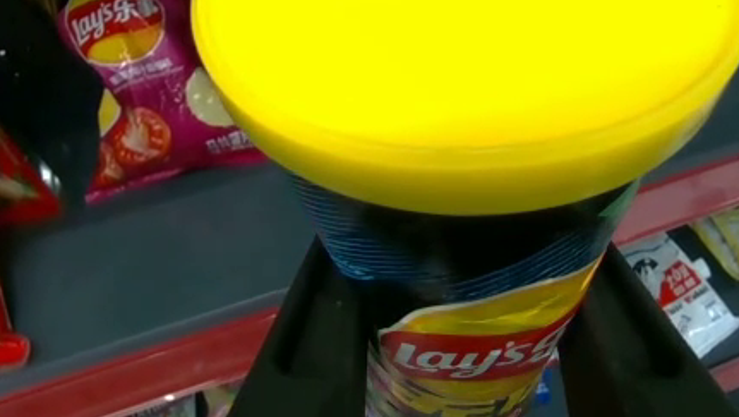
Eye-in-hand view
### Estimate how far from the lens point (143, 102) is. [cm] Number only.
44.0

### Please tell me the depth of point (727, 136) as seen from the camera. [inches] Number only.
15.5

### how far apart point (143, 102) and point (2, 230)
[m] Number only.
0.163

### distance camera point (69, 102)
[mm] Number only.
574

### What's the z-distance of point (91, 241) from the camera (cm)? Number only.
44.4

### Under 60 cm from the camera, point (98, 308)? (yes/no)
Yes

